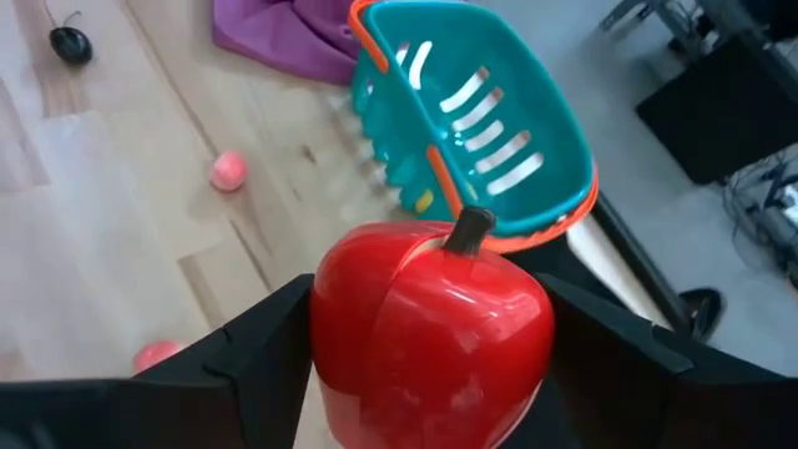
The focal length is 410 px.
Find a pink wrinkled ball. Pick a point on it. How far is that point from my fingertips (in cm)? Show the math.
Where the fingertips would meet: pixel (436, 292), depth ≈ 10.9 cm
Pink wrinkled ball: pixel (228, 170), depth ≈ 29.4 cm
Forward = object depth − fingertip depth = 29.4 − 10.9 = 18.5 cm
Right of the fingertips ≈ -13.2 cm
Down from the fingertips ≈ -5.7 cm
Distance = √(forward² + right² + down²) = √(18.5² + (-13.2)² + (-5.7)²) = 23.4 cm
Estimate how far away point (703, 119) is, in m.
2.212
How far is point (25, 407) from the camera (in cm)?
3.4
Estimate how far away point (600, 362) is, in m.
0.076
